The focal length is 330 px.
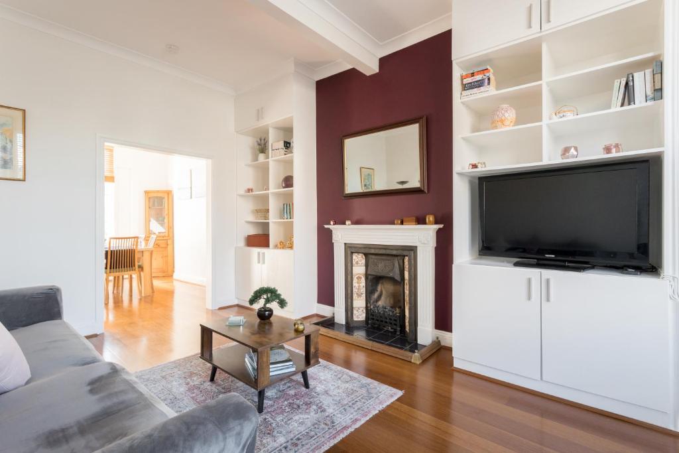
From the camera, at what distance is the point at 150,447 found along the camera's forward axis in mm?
797

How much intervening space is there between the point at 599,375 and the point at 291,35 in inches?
148

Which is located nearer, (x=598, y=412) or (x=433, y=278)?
(x=598, y=412)

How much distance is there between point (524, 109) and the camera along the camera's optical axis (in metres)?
2.75

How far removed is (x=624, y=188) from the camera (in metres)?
2.05

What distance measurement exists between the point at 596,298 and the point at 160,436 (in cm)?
238

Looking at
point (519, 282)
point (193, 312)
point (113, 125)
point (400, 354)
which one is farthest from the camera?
point (193, 312)

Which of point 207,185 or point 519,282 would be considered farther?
point 207,185

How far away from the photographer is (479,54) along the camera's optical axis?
2529mm

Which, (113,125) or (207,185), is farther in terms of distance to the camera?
(207,185)

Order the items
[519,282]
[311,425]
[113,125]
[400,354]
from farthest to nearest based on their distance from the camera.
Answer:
[113,125]
[400,354]
[519,282]
[311,425]

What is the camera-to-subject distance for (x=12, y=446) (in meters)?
1.05

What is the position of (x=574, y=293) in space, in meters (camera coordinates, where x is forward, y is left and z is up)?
(2.14, -1.50, -0.43)

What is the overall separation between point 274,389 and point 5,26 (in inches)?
154

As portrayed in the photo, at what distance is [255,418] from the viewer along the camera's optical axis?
3.21 feet

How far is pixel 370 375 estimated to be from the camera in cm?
254

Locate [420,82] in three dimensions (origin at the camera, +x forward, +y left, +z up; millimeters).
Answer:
(3322, -800, 1429)

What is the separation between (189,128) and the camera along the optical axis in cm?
426

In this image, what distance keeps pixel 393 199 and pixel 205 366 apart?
2332 mm

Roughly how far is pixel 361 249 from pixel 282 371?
5.64 ft

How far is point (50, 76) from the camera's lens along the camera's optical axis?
10.6 feet

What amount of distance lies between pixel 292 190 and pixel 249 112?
4.45 ft

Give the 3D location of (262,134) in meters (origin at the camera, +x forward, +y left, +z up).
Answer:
(4.82, 1.10, 1.32)
